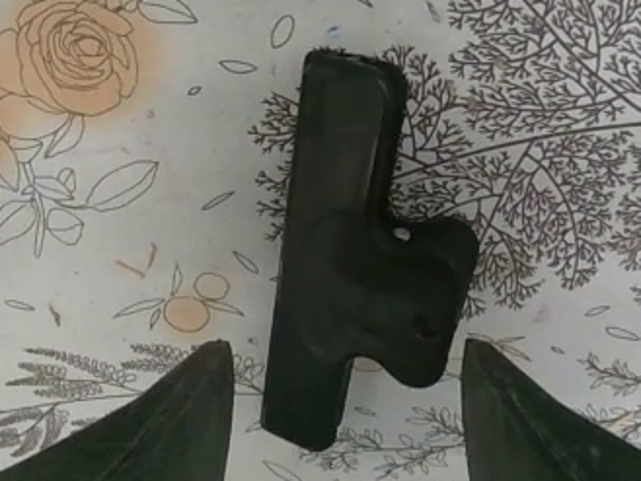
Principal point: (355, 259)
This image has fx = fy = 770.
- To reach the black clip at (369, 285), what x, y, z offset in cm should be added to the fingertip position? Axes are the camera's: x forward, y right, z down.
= (2.3, 0.4, -1.3)
